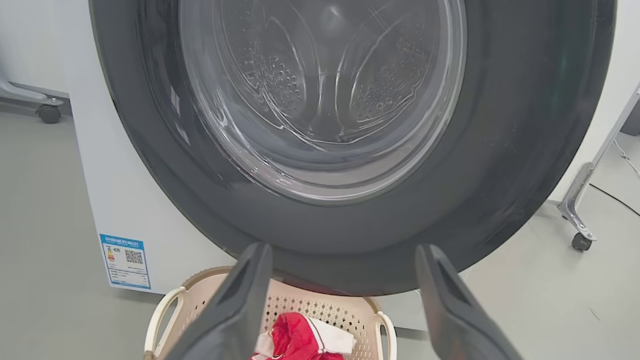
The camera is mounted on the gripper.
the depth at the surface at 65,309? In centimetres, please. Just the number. 53
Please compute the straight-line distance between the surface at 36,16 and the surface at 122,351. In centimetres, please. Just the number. 95
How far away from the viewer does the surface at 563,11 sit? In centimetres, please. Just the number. 22
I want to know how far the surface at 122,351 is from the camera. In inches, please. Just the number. 20
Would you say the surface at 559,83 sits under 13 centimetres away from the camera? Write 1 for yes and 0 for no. 0
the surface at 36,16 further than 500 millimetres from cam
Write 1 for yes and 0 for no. 1
